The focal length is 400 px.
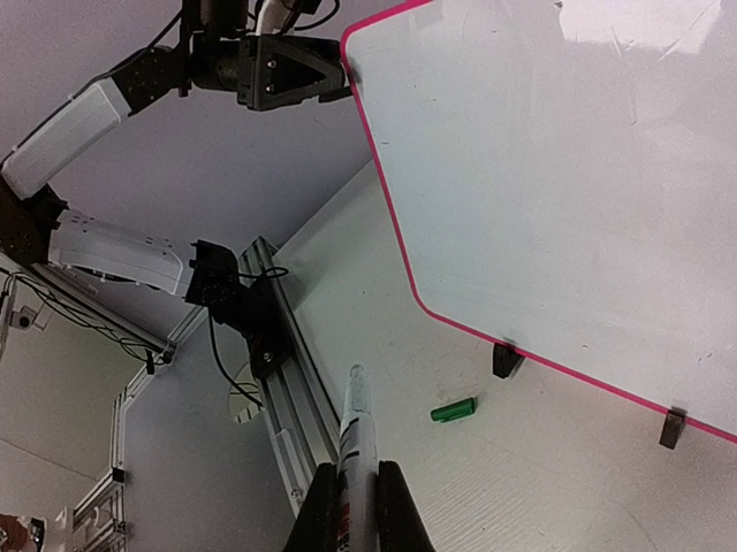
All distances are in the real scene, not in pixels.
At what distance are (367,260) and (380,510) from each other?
475 mm

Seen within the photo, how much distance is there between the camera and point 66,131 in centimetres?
32.1

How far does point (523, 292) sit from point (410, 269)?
128mm

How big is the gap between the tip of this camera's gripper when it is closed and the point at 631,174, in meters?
0.187

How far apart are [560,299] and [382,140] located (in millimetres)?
184

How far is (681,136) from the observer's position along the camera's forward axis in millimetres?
130

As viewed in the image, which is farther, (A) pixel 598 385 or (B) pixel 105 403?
(B) pixel 105 403

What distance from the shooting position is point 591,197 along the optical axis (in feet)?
0.643

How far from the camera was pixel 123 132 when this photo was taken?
21.06 inches

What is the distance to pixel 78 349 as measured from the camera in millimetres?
1104

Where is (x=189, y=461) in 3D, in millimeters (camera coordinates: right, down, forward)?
(-266, 287, 532)

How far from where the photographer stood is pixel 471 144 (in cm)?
24.5

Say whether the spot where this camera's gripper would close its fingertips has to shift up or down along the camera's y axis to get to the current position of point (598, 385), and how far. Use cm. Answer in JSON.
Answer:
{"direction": "down", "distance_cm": 3.3}

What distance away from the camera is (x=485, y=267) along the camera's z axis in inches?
11.77

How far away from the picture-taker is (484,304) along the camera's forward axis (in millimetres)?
324

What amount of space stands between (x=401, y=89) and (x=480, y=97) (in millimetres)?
67

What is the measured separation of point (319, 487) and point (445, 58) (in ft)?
0.789

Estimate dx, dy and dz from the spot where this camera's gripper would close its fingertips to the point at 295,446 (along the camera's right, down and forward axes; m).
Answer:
(-0.077, 0.143, 0.328)

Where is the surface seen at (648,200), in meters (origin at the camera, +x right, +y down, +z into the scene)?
(0.148, -0.039, 0.165)

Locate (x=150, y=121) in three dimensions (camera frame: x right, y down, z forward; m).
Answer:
(-0.338, -0.251, 0.544)

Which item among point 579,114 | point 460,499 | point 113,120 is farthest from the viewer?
point 113,120

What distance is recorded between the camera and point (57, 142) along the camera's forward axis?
0.324 metres

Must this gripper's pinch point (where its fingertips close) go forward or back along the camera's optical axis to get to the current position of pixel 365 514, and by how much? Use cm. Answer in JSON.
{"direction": "back", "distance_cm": 1.8}

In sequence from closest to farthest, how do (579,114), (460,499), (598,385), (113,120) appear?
(579,114), (598,385), (460,499), (113,120)

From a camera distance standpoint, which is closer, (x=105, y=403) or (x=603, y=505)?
(x=603, y=505)

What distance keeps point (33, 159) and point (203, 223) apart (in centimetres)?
35.8

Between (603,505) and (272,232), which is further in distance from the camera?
(272,232)
